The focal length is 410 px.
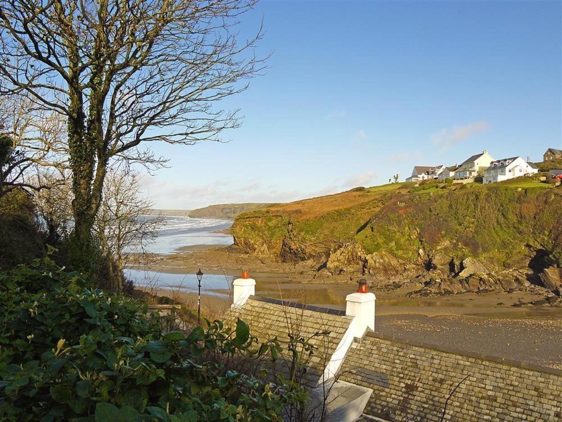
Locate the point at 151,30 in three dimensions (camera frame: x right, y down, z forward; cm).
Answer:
(-304, -422, 955)

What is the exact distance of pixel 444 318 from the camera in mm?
27000

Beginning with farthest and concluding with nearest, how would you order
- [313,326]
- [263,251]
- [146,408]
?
1. [263,251]
2. [313,326]
3. [146,408]

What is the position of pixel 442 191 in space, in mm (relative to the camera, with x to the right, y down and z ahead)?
(21652, -2598, 54562)

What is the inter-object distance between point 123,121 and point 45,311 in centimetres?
904

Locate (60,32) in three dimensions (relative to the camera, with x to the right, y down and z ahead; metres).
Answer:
(-4.84, -3.93, 8.96)

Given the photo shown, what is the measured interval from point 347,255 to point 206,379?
43120 mm

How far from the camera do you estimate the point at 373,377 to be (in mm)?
9828

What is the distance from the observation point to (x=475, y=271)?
38656 millimetres

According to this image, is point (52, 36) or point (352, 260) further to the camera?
point (352, 260)

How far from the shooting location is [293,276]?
4269 centimetres

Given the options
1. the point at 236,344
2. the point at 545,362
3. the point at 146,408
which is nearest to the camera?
the point at 146,408

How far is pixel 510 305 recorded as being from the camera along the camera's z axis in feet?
99.9

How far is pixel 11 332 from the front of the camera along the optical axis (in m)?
2.93

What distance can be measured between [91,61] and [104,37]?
2.12 feet

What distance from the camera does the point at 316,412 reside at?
285 inches

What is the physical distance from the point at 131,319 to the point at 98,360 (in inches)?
44.7

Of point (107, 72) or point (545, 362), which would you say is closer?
point (107, 72)

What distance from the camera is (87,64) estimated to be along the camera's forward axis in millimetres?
9539

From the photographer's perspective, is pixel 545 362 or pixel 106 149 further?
pixel 545 362

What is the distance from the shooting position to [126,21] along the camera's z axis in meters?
9.33

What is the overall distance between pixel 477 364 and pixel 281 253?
4435 centimetres

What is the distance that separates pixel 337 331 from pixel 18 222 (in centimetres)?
1545
